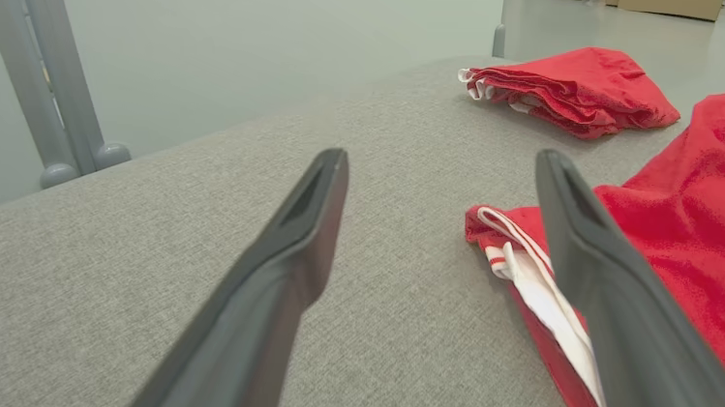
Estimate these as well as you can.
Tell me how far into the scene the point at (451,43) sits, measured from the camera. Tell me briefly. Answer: That's 110.3 cm.
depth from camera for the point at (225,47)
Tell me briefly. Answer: Estimated at 73.2 cm.
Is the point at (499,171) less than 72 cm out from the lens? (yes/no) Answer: Yes.
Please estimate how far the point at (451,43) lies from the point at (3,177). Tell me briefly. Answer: Roughly 88.8 cm in a straight line.
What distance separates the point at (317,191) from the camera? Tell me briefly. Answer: The camera is 9.3 cm from the point at (317,191).
